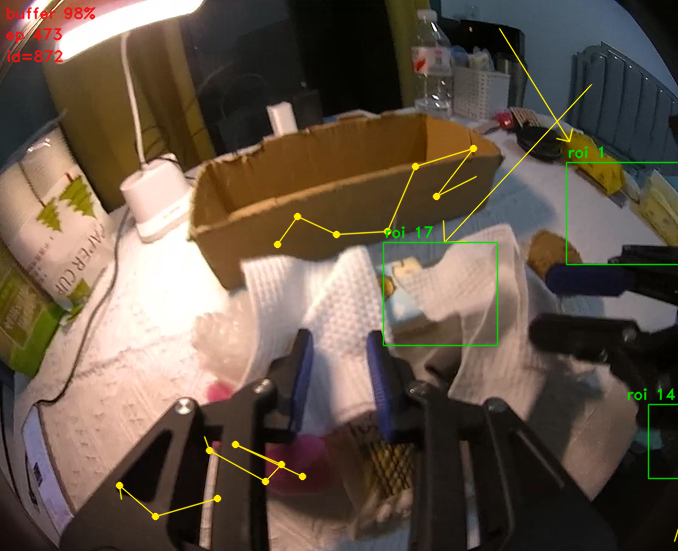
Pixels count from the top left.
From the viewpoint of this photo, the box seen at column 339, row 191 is 0.156 m away.
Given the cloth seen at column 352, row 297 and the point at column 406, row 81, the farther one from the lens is the point at column 406, row 81.
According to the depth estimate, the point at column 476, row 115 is 0.398 m from the camera.
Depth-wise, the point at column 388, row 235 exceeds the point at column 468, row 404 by 0.142 m.
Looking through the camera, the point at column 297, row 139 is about 0.240 m away.
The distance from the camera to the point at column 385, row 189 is 0.167 m.
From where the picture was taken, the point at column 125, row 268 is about 0.243 m away.
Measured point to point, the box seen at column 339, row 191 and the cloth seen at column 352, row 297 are 0.068 m apart.
